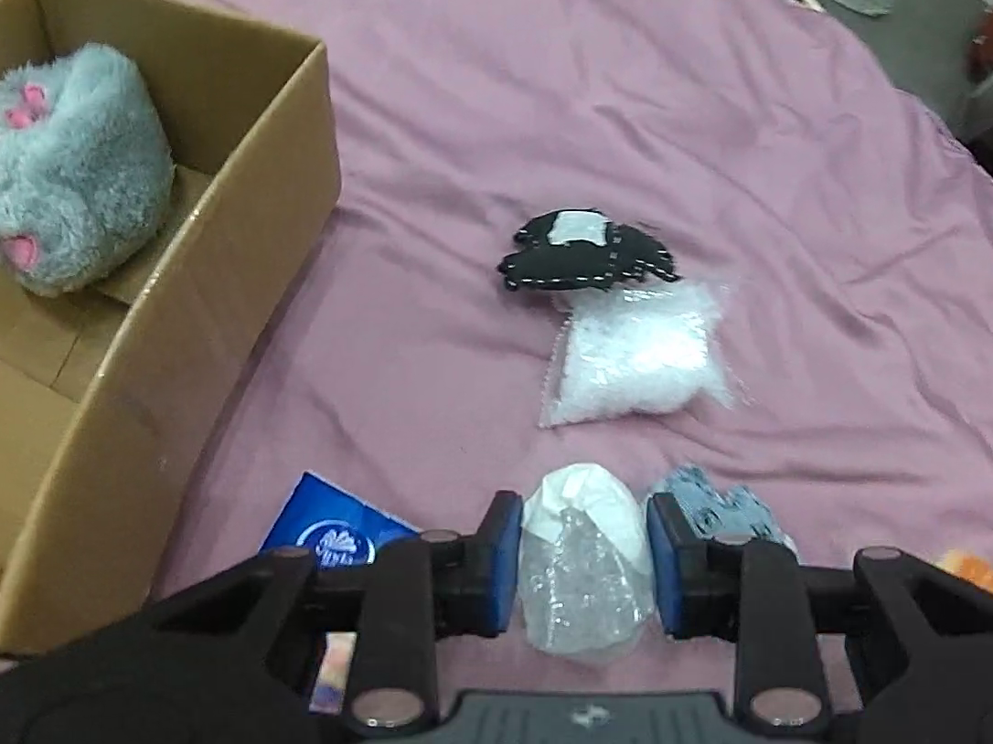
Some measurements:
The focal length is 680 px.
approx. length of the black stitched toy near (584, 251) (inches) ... 2.5
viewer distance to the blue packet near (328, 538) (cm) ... 19.7
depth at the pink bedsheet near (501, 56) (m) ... 0.341
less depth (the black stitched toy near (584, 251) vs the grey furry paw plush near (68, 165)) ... grey furry paw plush
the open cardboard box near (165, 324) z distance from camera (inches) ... 6.1
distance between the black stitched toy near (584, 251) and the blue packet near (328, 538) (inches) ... 5.7
